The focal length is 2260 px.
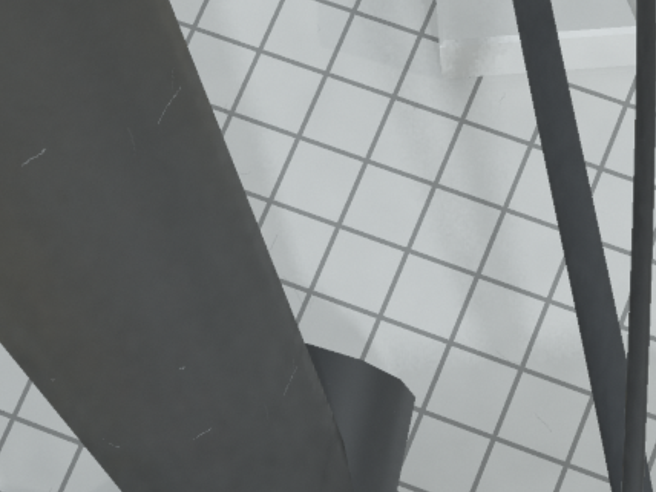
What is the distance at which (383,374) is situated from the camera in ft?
2.152

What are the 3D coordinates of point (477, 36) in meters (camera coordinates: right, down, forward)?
(0.057, -0.080, 0.865)

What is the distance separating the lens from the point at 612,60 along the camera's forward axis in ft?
2.902

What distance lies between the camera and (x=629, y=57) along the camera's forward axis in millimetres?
882

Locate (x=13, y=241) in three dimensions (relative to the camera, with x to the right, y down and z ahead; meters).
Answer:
(-0.051, -0.001, 0.371)

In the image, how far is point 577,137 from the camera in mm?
702

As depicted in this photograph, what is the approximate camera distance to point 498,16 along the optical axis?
2.844ft

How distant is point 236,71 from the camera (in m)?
0.905

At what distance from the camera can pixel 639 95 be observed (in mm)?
567

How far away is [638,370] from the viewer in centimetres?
54.4

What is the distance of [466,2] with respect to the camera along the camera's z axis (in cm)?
87.0
